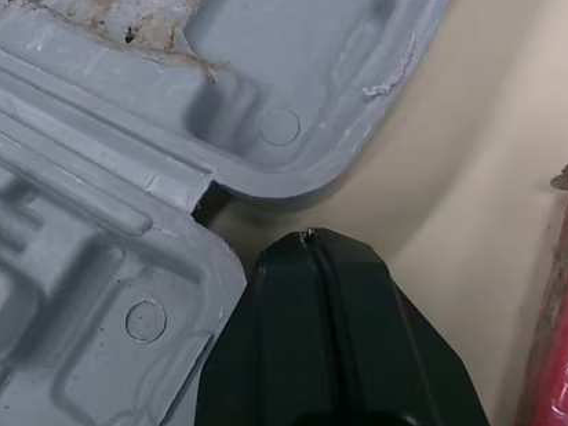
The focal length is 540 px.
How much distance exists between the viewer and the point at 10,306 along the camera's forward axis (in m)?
0.10

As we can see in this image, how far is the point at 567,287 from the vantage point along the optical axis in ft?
0.30

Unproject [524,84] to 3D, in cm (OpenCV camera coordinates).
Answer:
(5.1, -2.8, 11.8)

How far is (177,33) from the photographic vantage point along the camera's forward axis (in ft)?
0.39

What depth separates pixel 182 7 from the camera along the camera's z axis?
0.393 feet

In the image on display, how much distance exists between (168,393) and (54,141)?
5.1cm

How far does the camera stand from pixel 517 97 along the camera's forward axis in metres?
0.12

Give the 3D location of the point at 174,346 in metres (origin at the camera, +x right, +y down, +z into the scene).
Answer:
(-0.020, 0.024, 0.098)

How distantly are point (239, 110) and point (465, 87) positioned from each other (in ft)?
0.16

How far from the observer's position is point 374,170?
11.3 cm

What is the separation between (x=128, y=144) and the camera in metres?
0.10

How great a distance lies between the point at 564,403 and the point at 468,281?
2.7 centimetres

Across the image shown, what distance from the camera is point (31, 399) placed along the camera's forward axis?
0.329ft

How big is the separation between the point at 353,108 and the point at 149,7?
53 millimetres

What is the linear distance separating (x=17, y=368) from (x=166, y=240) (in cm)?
4.1

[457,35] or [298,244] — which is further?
[457,35]

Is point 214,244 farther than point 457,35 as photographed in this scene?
No

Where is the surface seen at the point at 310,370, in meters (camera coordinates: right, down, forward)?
(0.003, 0.018, 0.062)

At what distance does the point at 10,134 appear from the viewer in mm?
103
